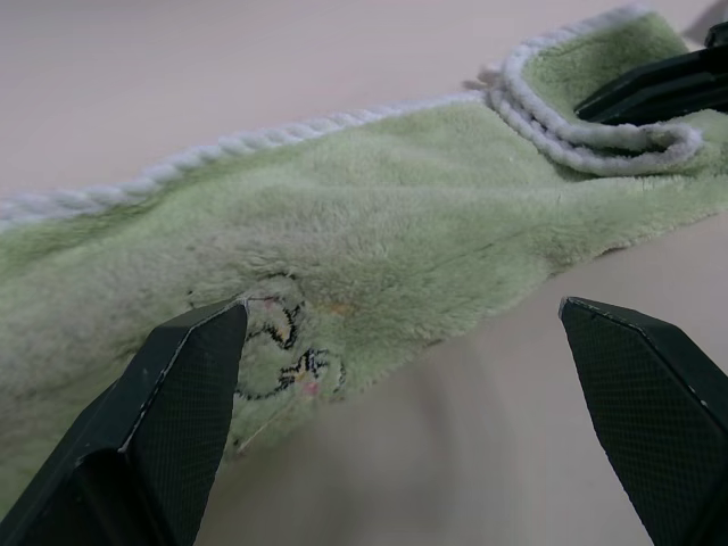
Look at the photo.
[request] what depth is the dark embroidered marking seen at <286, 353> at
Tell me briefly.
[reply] Maybe 0.120 m.
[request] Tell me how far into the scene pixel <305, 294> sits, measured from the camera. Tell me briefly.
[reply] About 0.124 m.
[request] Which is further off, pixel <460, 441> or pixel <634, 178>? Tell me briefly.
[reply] Farther: pixel <634, 178>
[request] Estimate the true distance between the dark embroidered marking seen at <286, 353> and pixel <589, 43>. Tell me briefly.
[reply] roughly 0.214 m
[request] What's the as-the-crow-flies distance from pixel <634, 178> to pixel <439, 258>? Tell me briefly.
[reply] Somewhere around 0.100 m.
